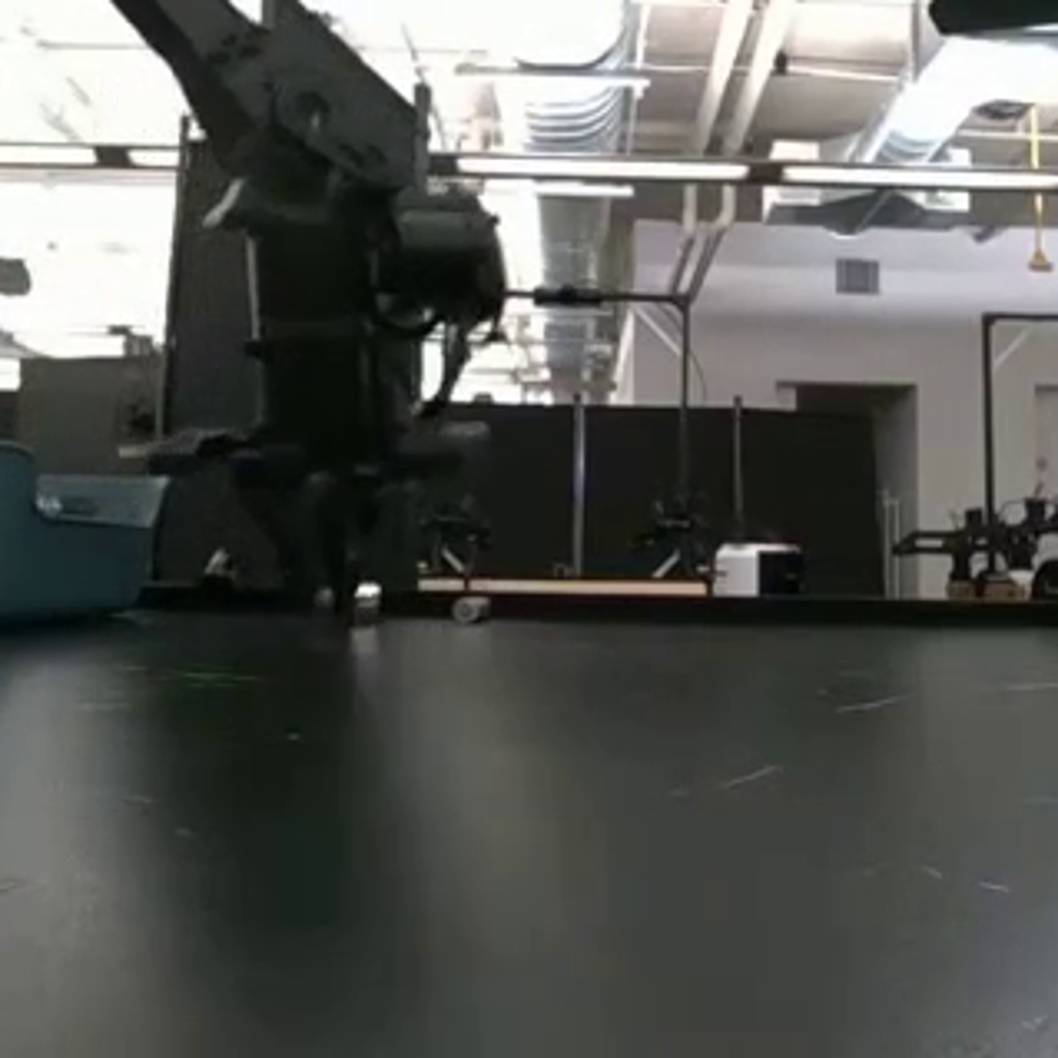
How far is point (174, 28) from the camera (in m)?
0.52
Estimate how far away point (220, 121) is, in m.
0.54
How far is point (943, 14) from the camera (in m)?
0.34
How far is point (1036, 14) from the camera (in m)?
0.34
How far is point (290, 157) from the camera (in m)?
0.53
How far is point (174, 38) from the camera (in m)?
0.52
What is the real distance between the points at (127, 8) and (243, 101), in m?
0.07
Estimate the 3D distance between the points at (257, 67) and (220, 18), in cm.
3.3
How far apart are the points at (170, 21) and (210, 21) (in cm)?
1.9
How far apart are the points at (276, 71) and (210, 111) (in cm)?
4.0
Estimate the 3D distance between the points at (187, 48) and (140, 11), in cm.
2.7
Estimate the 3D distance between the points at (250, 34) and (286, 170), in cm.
7.0
